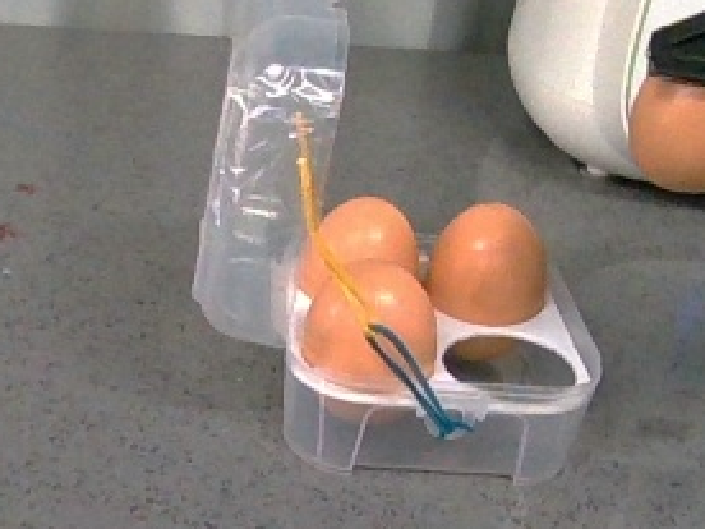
quick q: the point at (660, 154) under 17 inches from the cam? (Y/N) Y
How far back from the lens is the point at (601, 402)? 15.0 inches
What distance separates the point at (660, 154) from the point at (11, 37)? 22.9 inches
Depth of the point at (484, 249) from the viewer? 13.8 inches
camera to the point at (295, 507) distance pls 12.0 inches
From the camera's point of view, which is nearer: the point at (675, 330) or the point at (386, 100)? the point at (675, 330)
what depth is the point at (11, 37) at 28.4 inches
